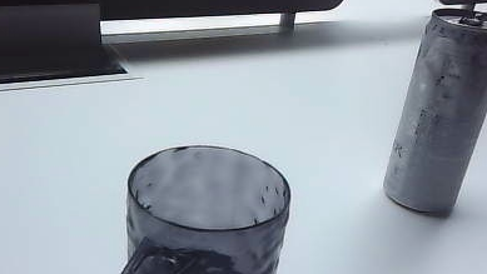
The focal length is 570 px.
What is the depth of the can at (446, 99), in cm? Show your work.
Actual size ≈ 14.9 cm
Opposite edges: (410, 208), (476, 11)
Apparent size = √((476 - 410)² + (208 - 11)²) = 208 px
Depth = focal length · actual size / apparent size = 570 · 14.9 / 208 = 40.8 cm
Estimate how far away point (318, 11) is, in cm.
97.2
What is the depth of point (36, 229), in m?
0.379
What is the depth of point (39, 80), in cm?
60.1
